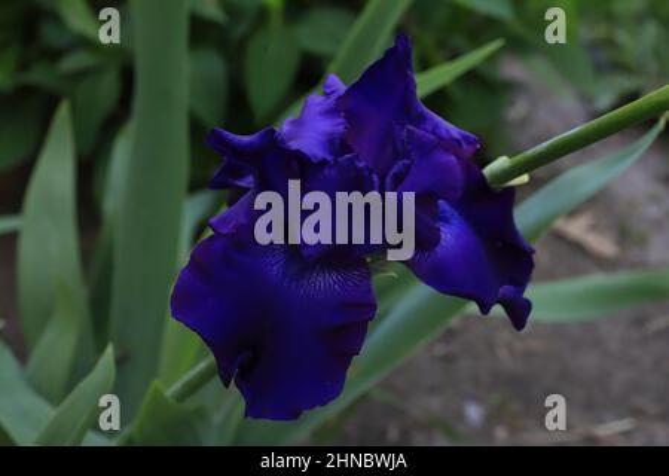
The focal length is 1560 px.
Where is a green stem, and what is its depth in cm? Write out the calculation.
Location: (194, 380)
Opposite edges: (173, 397), (214, 362)
Apparent span = √((214 - 173)² + (397 - 362)²) = 54 px
True span ≈ 1.9 cm
Distance = focal length · true span / apparent span = 1560 · 1.9 / 54 = 54.9 cm
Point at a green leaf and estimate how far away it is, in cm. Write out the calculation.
Location: (408, 333)
Opposite edges: (238, 441), (657, 131)
Apparent span = √((657 - 238)² + (441 - 131)²) = 521 px
True span ≈ 22.3 cm
Distance = focal length · true span / apparent span = 1560 · 22.3 / 521 = 66.8 cm
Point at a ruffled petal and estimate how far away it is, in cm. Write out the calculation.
Location: (275, 322)
Opposite edges: (183, 269), (348, 363)
Apparent span = √((348 - 183)² + (363 - 269)²) = 190 px
True span ≈ 5.7 cm
Distance = focal length · true span / apparent span = 1560 · 5.7 / 190 = 46.8 cm
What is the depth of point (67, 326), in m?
0.685
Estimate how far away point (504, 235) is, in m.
0.495
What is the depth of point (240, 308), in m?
0.463
